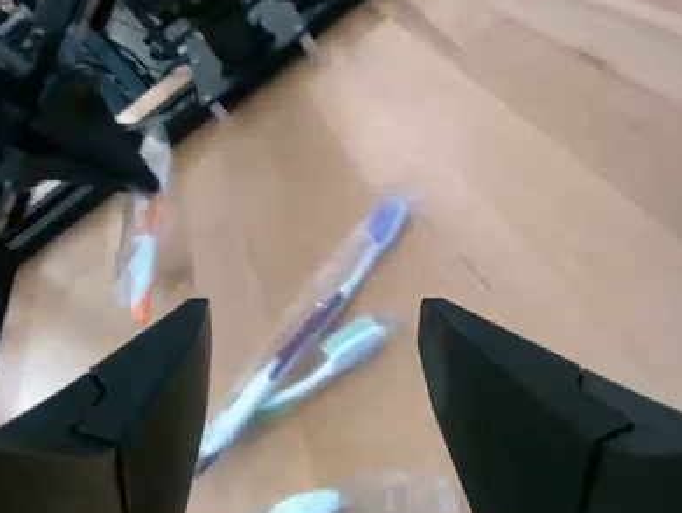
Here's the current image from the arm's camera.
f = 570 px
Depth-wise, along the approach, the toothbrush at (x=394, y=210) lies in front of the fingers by 0.213 m.
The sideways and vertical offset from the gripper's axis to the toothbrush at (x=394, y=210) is 0.061 m right and 0.051 m down.
